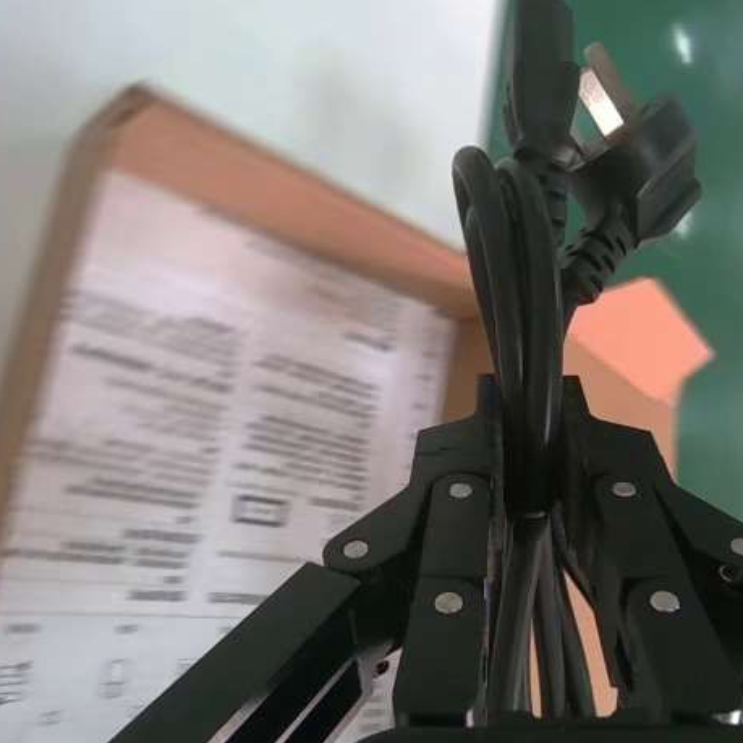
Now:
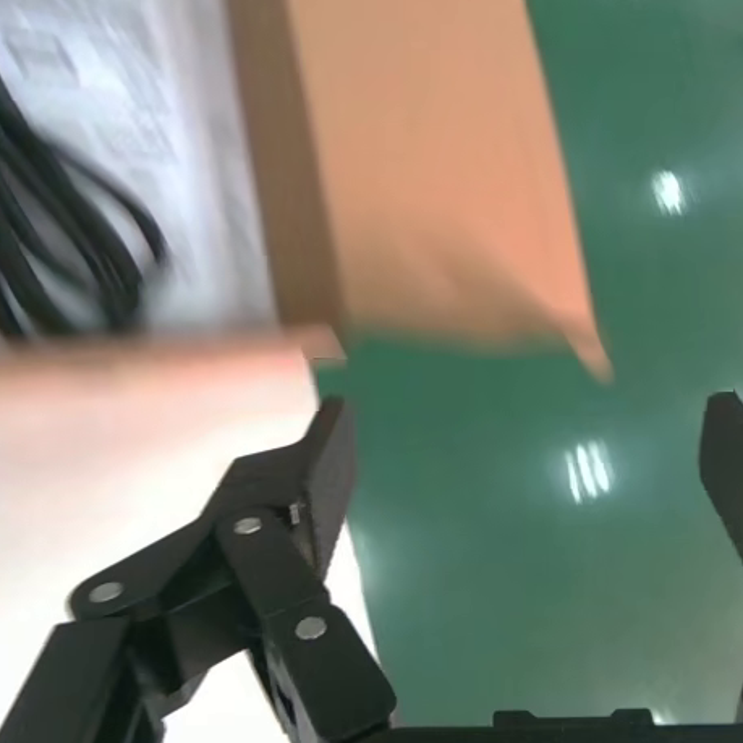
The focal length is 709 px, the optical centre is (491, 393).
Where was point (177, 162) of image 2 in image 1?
hidden
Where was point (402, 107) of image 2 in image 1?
hidden
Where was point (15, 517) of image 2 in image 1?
out of view
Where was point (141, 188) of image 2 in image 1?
hidden
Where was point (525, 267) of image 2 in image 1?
hidden
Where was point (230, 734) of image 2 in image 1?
out of view
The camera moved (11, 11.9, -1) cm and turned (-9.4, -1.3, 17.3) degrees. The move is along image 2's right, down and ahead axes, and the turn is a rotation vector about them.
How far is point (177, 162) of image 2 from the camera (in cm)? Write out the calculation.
Match in image 1: hidden, so can't triangulate
Estimated depth ≈ 28.3 cm
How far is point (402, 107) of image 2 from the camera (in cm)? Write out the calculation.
Match in image 1: hidden, so can't triangulate
Estimated depth ≈ 32.2 cm
